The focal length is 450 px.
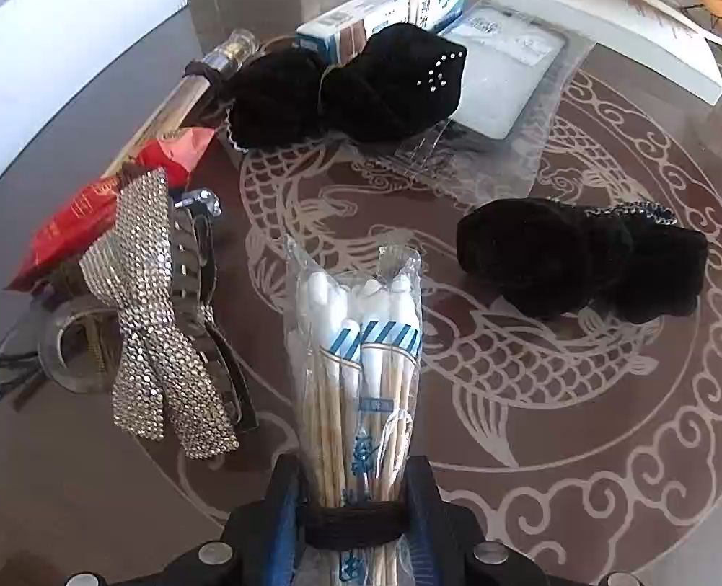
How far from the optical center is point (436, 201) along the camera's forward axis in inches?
7.28

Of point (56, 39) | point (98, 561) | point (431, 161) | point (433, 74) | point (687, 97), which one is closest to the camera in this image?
point (98, 561)

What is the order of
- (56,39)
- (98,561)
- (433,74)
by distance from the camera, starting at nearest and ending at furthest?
(98,561) → (433,74) → (56,39)

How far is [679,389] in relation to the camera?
0.477 feet

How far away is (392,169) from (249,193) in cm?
6.3

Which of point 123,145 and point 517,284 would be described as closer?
point 517,284

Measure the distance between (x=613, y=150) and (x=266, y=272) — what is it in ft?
0.634

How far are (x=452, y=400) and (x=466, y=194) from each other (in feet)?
0.299

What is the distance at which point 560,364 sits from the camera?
0.151 meters

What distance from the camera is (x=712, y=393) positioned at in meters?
0.144

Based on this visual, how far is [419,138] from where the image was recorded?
201 millimetres

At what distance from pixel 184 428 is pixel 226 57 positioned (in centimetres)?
19.5

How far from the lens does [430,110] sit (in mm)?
182

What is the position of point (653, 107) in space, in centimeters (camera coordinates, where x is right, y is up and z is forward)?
(19.6, 13.4, 23.5)

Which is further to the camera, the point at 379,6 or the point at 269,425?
the point at 379,6

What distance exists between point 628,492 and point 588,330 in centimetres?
6.4

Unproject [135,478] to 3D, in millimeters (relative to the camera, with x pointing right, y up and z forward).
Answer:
(-79, -63, 130)

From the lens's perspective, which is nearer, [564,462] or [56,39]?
[564,462]

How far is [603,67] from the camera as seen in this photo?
0.253m

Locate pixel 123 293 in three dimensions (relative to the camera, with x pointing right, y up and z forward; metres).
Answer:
(-0.070, 0.002, 0.118)

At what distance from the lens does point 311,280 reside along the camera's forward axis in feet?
0.354

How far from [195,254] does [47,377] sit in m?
0.088

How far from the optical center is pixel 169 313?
0.117 metres
